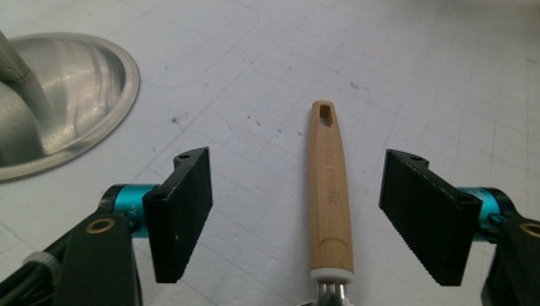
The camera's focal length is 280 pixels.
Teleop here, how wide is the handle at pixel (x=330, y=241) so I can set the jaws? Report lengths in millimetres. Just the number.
20
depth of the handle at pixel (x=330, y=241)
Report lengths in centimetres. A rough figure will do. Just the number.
13
